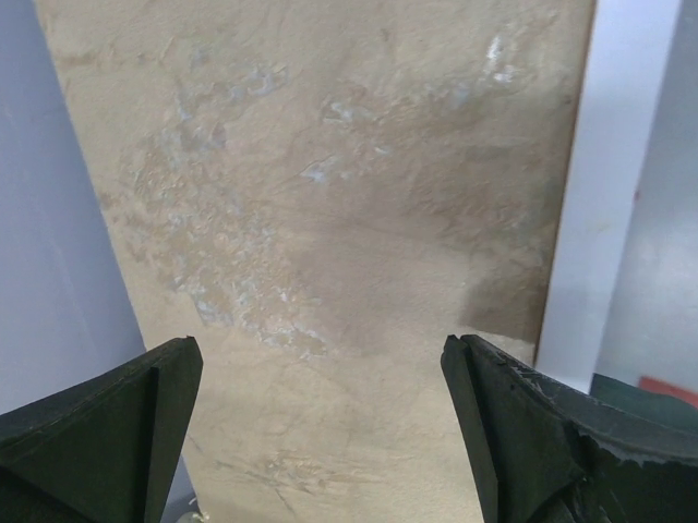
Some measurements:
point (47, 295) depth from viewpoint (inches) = 10.1
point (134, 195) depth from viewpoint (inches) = 8.5
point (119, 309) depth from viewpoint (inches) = 11.2
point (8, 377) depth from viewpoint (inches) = 9.4
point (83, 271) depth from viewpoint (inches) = 10.6
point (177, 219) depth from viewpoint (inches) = 8.1
